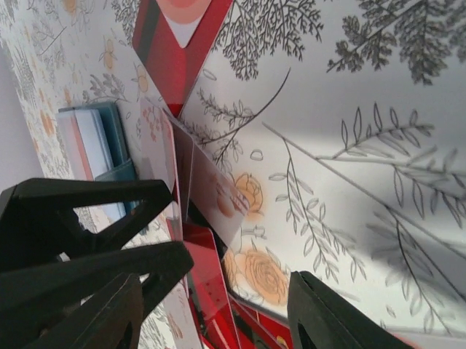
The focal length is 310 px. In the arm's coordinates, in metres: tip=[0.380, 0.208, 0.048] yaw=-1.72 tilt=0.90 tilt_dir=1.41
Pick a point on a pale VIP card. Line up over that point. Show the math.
Pale VIP card: pixel (184, 17)
Where the gripper would land: (299, 240)
Error right in the image ~ -0.065 m
Error up in the image ~ 0.077 m
Image right, in the arm's axes = (cos(yaw), sin(yaw)) = (cos(-1.72), sin(-1.72)) = (-0.149, -0.989)
Image up, in the arm's axes = (-sin(yaw), cos(yaw)) = (0.989, -0.149)
Move = error right * image right + error up * image up = -0.065 * (-0.149, -0.989) + 0.077 * (0.989, -0.149) = (0.086, 0.053) m
Target = tip + move = (0.380, 0.208) + (0.086, 0.053) = (0.466, 0.261) m
Distance to move = sqrt(0.086**2 + 0.053**2) = 0.101 m
Lined up already (within 0.02 m)? 0.101 >= 0.02, so no
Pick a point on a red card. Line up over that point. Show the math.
Red card: pixel (171, 62)
Where the gripper would land: (299, 240)
Error right in the image ~ -0.079 m
Error up in the image ~ 0.059 m
Image right, in the arm's axes = (cos(yaw), sin(yaw)) = (cos(-1.72), sin(-1.72)) = (-0.149, -0.989)
Image up, in the arm's axes = (-sin(yaw), cos(yaw)) = (0.989, -0.149)
Move = error right * image right + error up * image up = -0.079 * (-0.149, -0.989) + 0.059 * (0.989, -0.149) = (0.070, 0.069) m
Target = tip + move = (0.380, 0.208) + (0.070, 0.069) = (0.450, 0.277) m
Distance to move = sqrt(0.070**2 + 0.069**2) = 0.098 m
Lined up already (within 0.02 m)? 0.098 >= 0.02, so no
